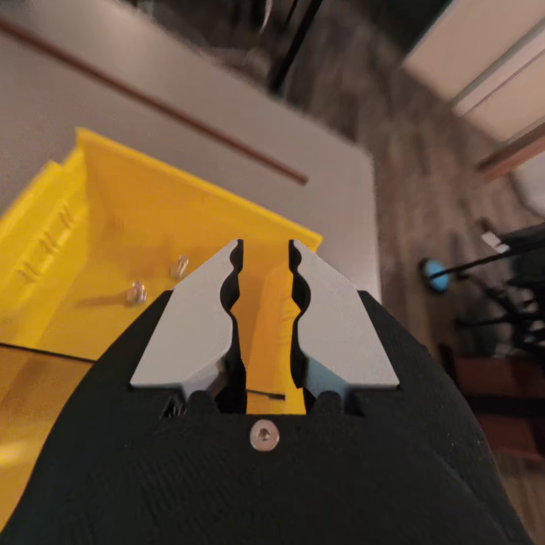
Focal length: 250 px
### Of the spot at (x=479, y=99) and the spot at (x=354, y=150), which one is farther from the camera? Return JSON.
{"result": "spot at (x=479, y=99)"}

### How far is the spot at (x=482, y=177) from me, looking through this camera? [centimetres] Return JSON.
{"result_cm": 275.4}

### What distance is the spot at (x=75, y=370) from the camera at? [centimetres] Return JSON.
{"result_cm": 20.3}

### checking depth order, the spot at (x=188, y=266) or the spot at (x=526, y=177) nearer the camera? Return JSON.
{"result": "spot at (x=188, y=266)"}

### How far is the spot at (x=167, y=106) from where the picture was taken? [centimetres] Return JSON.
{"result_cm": 34.3}

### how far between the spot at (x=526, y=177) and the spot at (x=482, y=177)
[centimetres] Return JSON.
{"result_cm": 101.9}

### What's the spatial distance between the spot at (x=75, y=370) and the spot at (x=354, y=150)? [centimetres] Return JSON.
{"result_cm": 58.0}

